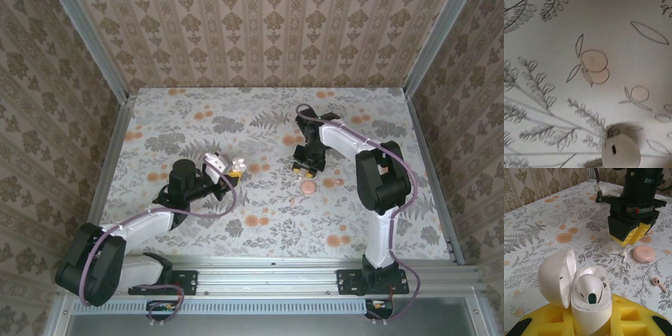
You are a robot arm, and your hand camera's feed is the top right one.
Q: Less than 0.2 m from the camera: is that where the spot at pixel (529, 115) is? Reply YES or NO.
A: YES
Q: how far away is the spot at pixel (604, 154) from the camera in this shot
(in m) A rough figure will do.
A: 0.11 m
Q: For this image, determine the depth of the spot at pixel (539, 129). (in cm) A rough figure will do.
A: 12 cm
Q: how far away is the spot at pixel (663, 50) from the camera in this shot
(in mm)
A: 95 mm
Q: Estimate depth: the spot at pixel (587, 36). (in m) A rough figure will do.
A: 0.10 m
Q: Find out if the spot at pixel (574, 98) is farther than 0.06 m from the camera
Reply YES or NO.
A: YES
